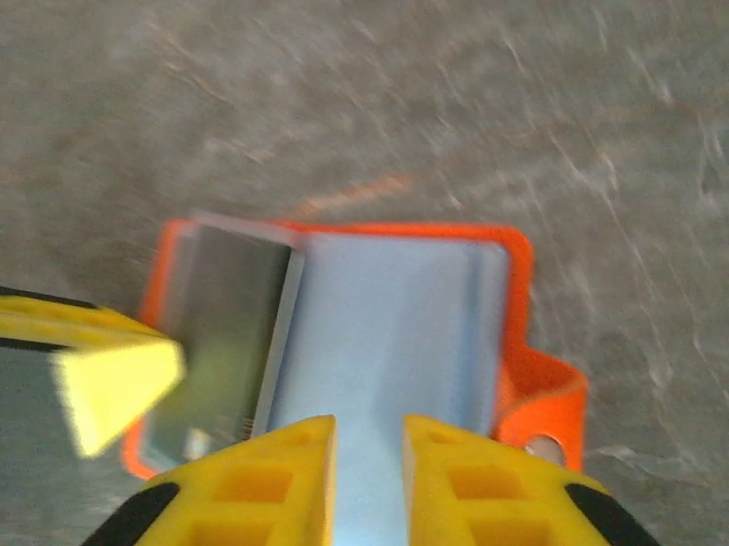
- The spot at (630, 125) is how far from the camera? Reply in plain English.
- Somewhere near 12.1 centimetres.
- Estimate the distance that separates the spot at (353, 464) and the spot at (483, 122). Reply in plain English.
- Around 11.1 centimetres, point to point.
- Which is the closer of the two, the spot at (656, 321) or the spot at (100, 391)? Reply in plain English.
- The spot at (656, 321), I think.
